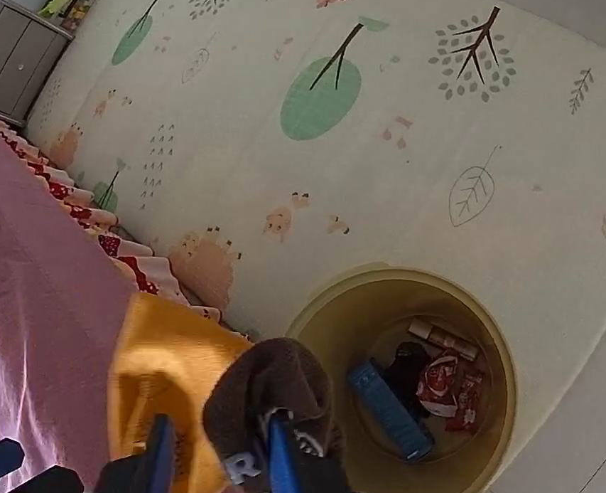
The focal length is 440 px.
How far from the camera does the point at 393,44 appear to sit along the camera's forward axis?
32.70 inches

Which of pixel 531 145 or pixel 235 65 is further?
pixel 235 65

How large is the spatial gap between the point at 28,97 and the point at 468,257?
1642 millimetres

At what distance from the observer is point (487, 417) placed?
58.9 centimetres

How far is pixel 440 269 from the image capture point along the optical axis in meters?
0.70

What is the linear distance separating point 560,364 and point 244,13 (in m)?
1.05

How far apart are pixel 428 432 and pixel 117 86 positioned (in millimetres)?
1237

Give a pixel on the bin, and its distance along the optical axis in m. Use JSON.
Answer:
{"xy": [508, 384], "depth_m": 0.389}

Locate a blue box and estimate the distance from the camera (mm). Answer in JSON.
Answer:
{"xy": [388, 410], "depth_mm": 629}

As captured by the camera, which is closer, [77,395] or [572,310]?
[77,395]

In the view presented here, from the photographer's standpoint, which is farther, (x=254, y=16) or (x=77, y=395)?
(x=254, y=16)

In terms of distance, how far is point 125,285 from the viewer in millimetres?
591

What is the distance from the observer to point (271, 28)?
38.57 inches

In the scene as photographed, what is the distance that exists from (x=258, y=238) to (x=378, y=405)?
15.73 inches

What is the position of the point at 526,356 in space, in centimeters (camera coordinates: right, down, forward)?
(36.1, 15.6, 61.3)

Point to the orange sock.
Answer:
(160,367)

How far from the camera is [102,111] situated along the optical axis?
1.20 meters

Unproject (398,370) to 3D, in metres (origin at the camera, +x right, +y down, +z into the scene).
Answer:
(0.157, 0.191, 0.666)

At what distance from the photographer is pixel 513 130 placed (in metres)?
0.69

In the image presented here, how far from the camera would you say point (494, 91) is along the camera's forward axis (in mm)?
723
